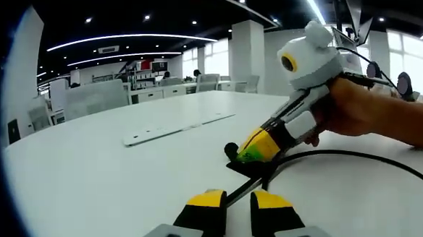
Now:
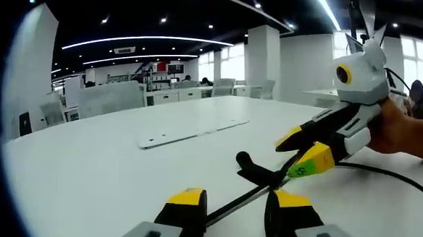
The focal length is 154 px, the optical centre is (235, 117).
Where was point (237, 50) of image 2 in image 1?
[221, 46]
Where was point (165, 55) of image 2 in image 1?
[149, 53]
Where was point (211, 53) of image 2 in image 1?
[195, 50]
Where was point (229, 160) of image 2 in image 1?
[217, 152]
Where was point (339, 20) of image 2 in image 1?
[324, 14]
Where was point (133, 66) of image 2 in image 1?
[117, 65]
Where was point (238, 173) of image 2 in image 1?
[227, 165]
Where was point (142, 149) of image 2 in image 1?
[127, 147]
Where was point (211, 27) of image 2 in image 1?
[194, 23]
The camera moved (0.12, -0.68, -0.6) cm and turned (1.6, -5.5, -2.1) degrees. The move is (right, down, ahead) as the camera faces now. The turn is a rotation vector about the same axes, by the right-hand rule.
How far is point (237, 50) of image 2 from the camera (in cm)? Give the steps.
Same point in image 1: (221, 46)
Lens distortion: too large to triangulate
Estimated depth ≈ 545.7 cm
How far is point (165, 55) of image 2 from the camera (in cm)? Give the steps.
Same point in image 1: (149, 53)
Lens distortion: too large to triangulate
Estimated depth ≈ 559.9 cm
